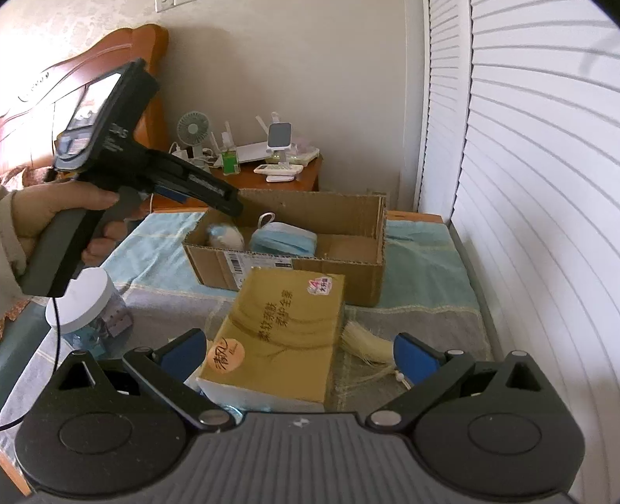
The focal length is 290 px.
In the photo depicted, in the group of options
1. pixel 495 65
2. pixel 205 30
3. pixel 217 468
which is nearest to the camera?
pixel 217 468

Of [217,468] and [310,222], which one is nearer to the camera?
[217,468]

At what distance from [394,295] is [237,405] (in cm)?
20.8

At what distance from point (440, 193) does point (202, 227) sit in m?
0.565

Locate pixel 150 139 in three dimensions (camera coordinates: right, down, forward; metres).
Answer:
(-0.509, -0.368, 0.790)

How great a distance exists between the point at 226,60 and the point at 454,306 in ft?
3.209

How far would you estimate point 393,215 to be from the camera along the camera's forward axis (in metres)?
0.471

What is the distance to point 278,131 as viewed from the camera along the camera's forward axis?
743mm

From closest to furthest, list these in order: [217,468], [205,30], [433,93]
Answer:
1. [217,468]
2. [433,93]
3. [205,30]

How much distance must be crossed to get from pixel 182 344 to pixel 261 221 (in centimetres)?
30.0

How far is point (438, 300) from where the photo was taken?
0.305m

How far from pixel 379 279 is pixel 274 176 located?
0.559 m

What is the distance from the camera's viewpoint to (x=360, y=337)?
0.262 meters

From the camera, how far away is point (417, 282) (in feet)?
1.085

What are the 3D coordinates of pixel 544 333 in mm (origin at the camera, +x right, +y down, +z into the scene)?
(203, 67, 183)

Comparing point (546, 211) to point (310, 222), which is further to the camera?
point (310, 222)

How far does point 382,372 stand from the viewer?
0.786 feet

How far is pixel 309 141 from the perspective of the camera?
92.6cm

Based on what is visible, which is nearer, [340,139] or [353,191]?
[340,139]

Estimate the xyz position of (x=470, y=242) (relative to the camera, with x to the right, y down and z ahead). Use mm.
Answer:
(239, -17, 386)

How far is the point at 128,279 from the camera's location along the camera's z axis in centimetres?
37.4

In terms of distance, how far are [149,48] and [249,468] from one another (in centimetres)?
108.4

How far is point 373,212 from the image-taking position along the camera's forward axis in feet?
1.252
